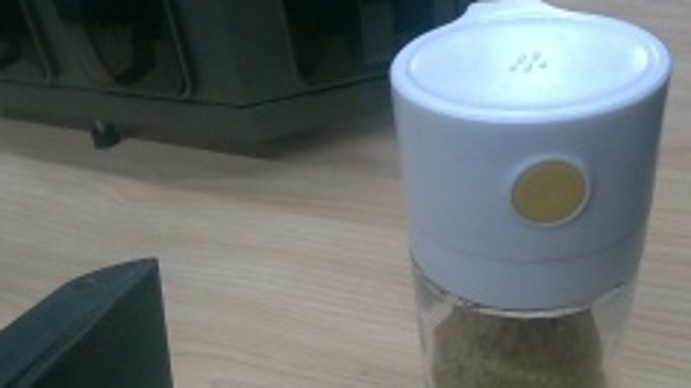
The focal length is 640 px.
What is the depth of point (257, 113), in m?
0.375
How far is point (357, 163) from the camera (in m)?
0.396
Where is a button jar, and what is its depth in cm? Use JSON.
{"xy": [530, 239], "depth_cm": 14.3}
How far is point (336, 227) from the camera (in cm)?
34.2
